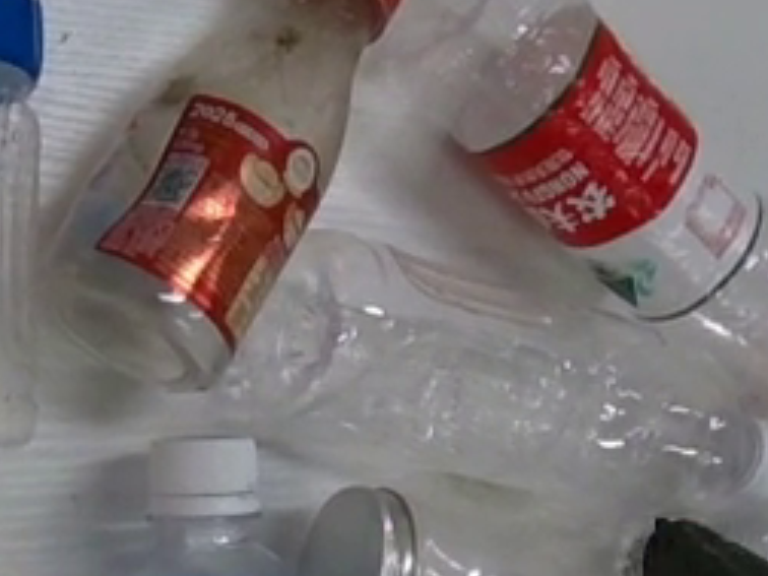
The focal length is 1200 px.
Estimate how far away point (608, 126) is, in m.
0.370
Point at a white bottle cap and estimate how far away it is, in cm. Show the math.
Location: (202, 473)
Edges: (150, 476), (254, 476)
Size in the image = 254 - 150 = 104 px
True size ≈ 2.9 cm
Depth = focal length · true size / size in the image = 1200 · 2.9 / 104 = 33.5 cm
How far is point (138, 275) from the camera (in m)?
0.300
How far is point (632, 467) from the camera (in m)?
0.439
